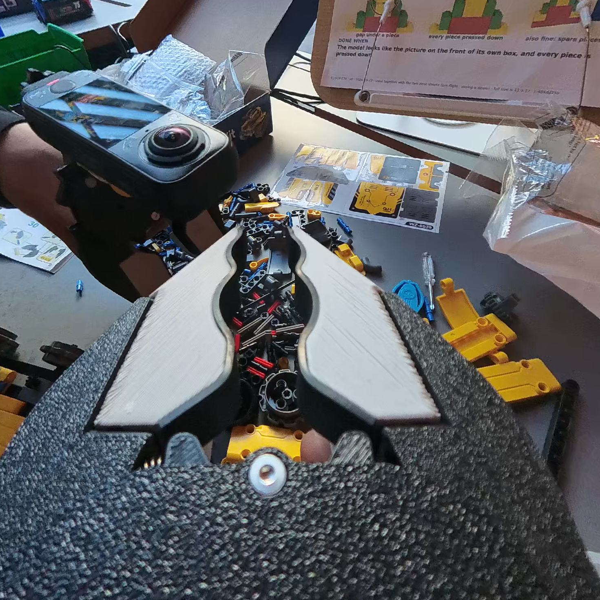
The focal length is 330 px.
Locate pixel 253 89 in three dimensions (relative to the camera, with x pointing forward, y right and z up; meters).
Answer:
(0.421, -0.066, 0.294)

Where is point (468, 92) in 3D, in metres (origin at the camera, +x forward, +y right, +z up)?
(0.333, 0.172, 0.216)

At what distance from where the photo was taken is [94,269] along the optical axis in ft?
0.607

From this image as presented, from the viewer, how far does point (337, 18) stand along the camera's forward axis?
0.341m

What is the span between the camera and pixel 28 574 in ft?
0.141

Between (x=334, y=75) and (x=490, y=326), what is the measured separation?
1.039 ft

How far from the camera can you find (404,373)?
0.078 metres

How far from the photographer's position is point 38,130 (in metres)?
0.141

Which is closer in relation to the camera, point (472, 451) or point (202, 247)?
point (472, 451)

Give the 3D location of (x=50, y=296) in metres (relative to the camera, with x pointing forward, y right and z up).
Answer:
(0.308, -0.250, 0.005)

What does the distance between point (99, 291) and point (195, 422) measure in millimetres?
303

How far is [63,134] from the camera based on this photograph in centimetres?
12.9

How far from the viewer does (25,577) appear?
0.140ft

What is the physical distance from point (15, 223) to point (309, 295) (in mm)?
444

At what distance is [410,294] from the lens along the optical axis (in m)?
0.286

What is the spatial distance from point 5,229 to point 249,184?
11.69 inches

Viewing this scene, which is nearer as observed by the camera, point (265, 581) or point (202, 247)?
point (265, 581)

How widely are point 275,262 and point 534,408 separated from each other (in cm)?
22.3

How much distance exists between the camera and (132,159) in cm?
11.6

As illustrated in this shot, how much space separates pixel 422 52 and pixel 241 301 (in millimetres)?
321
